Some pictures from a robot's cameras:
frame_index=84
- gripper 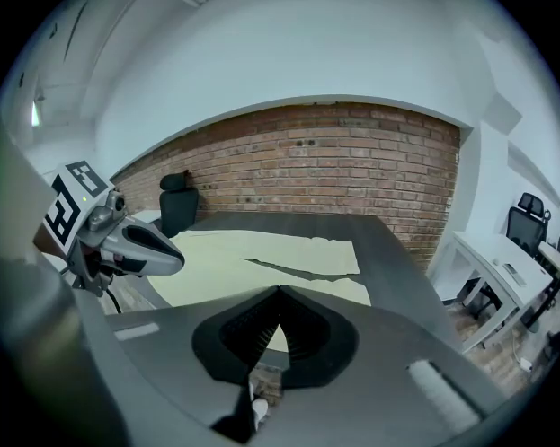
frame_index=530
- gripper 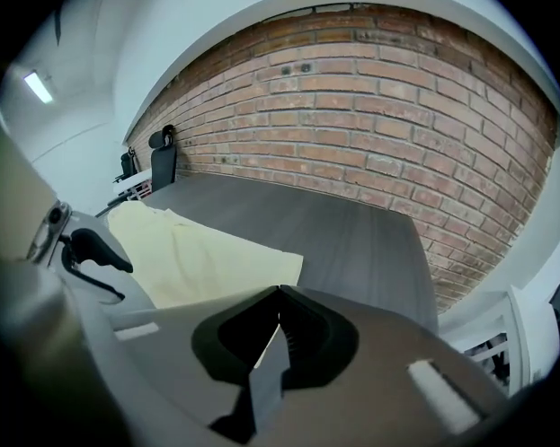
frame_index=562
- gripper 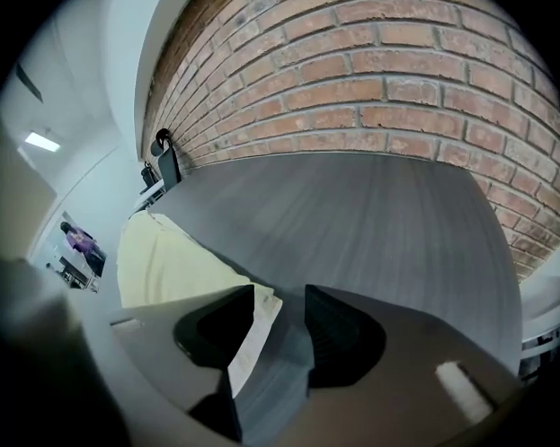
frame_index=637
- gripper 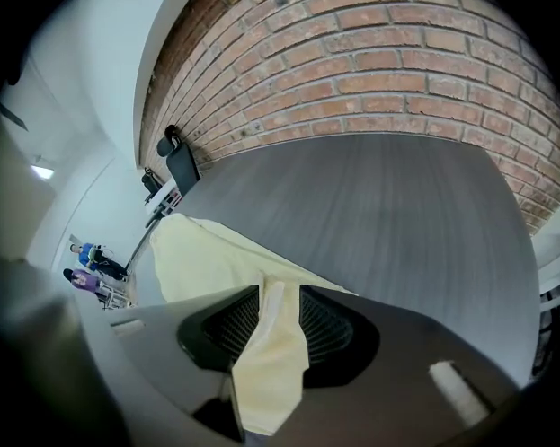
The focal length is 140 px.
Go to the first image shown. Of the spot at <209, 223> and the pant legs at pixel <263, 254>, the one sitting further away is the spot at <209, 223>.
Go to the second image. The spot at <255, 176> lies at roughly 626 mm from the camera.
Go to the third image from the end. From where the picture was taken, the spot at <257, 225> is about 362 mm away.
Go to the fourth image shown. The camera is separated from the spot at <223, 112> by 480 mm.
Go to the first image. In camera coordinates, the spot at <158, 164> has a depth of 1090 mm.
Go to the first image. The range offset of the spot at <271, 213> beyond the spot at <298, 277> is 534 mm.
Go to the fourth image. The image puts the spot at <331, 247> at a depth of 193 mm.
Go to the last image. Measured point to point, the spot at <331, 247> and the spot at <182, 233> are 467 mm apart.
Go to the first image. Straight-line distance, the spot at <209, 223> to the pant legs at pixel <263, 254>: 529 mm.
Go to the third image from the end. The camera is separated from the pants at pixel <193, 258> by 274 mm.
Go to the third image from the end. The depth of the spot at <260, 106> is 425 mm.
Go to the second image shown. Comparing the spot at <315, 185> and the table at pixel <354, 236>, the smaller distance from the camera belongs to the table at pixel <354, 236>.
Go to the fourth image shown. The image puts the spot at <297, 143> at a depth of 443 mm.
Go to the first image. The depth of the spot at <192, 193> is 953 mm.
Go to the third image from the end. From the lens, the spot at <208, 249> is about 296 mm away.
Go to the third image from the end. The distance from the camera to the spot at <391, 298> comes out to 187 mm.
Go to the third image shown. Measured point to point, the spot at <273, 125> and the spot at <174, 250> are 413 mm apart.
